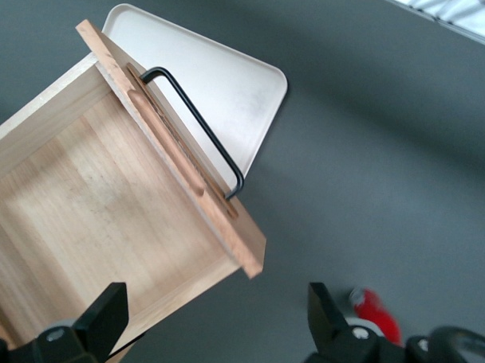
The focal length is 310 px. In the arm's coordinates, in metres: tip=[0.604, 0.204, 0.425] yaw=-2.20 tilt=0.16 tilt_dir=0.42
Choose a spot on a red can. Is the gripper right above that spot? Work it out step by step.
Red can: pixel (377, 311)
Going straight down, the gripper lands at: (261, 199)
Offset right in the image ≈ 0.184 m
Offset up in the image ≈ -0.170 m
Image right, in the arm's axes = (cos(yaw), sin(yaw)) = (cos(-2.20), sin(-2.20)) = (-0.589, -0.808)
Image up, in the arm's axes = (-sin(yaw), cos(yaw)) = (0.808, -0.589)
Move = offset right * image right + offset up * image up = 0.184 * (-0.589, -0.808) + (-0.170) * (0.808, -0.589) = (-0.246, -0.049) m
New position = tip + move = (0.604, 0.204) + (-0.246, -0.049) = (0.358, 0.155) m
Length of the move = sqrt((-0.246)^2 + (-0.049)^2) = 0.251 m
Lined up (within 0.02 m)? 0.251 >= 0.02, so no
